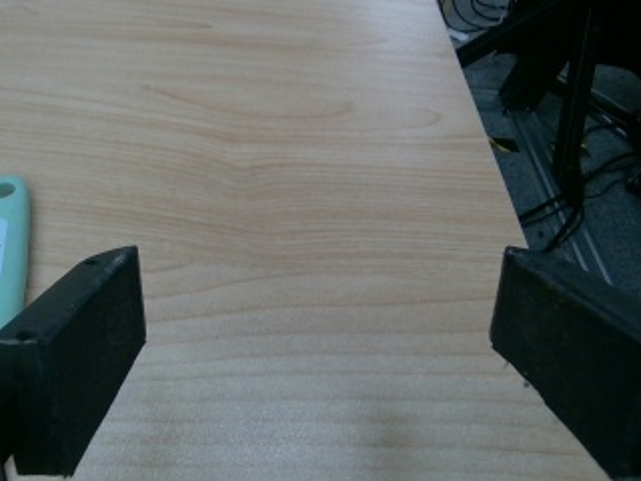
1. How far into the scene is point (403, 443), counting from the camera? Answer in centimetres.
The depth is 12.5 centimetres.
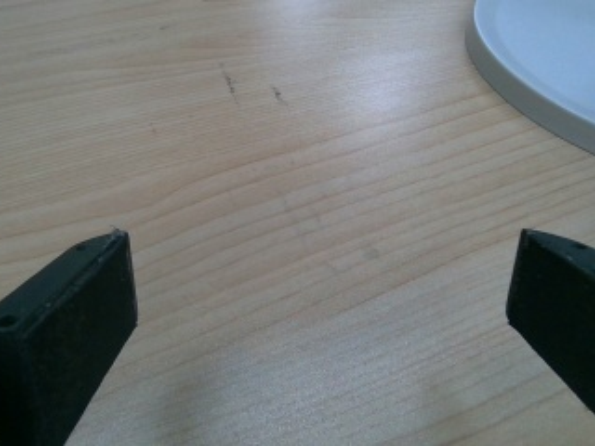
2. How far into the scene is point (188, 314), counting from the camera? Answer in centimetres.
The depth is 13.3 centimetres.
